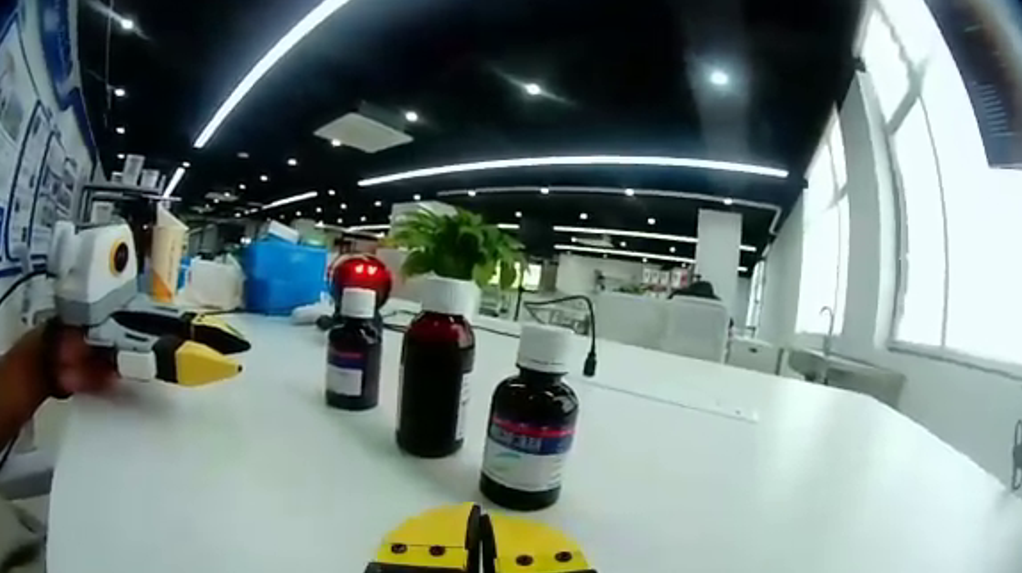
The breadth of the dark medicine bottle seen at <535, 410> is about 4 centimeters.
